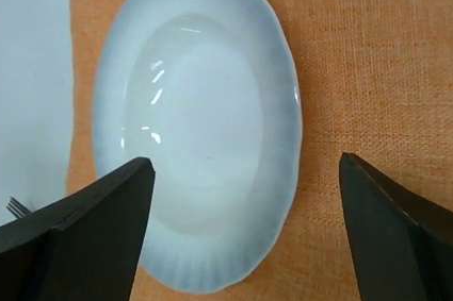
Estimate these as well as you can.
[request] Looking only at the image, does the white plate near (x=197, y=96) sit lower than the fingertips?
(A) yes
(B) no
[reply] B
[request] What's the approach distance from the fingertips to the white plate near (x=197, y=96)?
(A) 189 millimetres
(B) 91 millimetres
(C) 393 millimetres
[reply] B
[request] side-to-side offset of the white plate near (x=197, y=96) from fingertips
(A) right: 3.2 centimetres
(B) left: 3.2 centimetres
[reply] B
